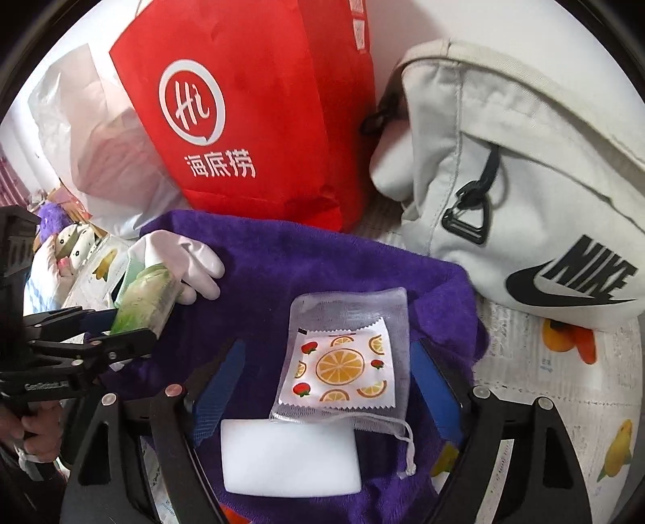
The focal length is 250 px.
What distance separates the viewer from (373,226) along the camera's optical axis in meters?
0.244

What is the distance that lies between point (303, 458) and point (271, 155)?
19.9 centimetres

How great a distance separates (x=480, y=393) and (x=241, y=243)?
0.226 metres

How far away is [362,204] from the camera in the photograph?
0.230m

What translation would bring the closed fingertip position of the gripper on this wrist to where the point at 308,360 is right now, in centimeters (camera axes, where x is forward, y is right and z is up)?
(2.2, -1.3, -1.9)

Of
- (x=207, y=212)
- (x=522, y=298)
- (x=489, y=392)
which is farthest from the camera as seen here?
(x=207, y=212)

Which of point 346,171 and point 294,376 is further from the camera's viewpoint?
point 346,171

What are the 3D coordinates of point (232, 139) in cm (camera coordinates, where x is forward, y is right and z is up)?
(16.4, -7.5, 10.5)

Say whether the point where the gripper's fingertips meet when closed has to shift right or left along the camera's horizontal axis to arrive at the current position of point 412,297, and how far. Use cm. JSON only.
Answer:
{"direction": "right", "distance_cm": 5.8}

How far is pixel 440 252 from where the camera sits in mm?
166

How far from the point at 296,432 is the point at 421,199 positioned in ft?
0.566

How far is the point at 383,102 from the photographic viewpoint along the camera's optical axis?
180 mm

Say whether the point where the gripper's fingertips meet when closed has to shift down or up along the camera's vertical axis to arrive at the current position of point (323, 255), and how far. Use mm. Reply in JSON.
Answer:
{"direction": "up", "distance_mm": 51}

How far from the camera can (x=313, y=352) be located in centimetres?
15.7

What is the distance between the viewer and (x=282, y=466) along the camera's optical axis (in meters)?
0.104

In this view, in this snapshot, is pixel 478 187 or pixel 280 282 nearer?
pixel 478 187

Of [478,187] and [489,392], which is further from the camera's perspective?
[478,187]

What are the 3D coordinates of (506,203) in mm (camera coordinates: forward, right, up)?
(117, 107, 42)

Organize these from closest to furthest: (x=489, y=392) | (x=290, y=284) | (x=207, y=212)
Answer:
1. (x=489, y=392)
2. (x=290, y=284)
3. (x=207, y=212)

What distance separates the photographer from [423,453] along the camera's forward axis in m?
0.102

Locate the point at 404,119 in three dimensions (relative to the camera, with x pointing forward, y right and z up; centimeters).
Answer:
(16.5, 6.1, 12.5)

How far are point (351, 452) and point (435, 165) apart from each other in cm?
18.2

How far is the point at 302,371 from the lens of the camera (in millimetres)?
145

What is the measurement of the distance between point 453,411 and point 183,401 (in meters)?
0.092

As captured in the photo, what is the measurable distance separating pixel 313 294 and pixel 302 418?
0.321 feet

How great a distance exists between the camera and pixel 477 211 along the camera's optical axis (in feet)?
0.430

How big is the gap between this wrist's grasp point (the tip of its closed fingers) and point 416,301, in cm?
7.1
